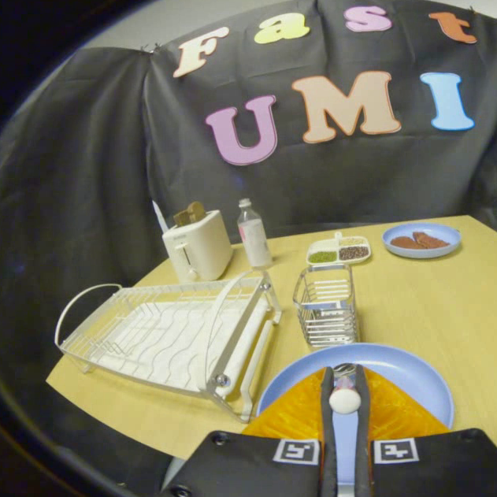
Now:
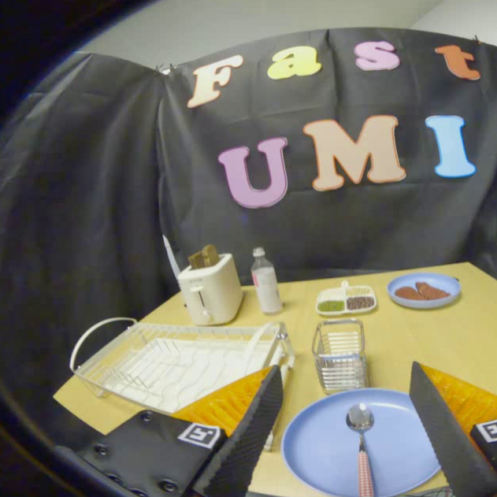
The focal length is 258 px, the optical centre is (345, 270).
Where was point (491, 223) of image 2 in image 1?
[491, 177]
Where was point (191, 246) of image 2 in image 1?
[179, 207]
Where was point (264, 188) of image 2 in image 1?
[253, 145]
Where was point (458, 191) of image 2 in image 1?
[456, 143]
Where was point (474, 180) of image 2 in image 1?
[473, 134]
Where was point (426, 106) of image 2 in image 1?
[421, 64]
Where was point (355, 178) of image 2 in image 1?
[348, 130]
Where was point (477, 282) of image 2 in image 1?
[478, 234]
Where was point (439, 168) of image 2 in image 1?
[435, 121]
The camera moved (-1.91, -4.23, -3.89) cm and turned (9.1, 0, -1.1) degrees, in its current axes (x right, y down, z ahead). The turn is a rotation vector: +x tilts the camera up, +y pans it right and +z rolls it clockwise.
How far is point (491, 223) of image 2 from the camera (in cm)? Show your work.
Same point in image 1: (491, 177)
Lens distortion: too large to triangulate
Depth ≈ 92.2 cm
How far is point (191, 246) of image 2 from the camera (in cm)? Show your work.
Same point in image 1: (179, 207)
Lens distortion: too large to triangulate
Depth ≈ 100.3 cm
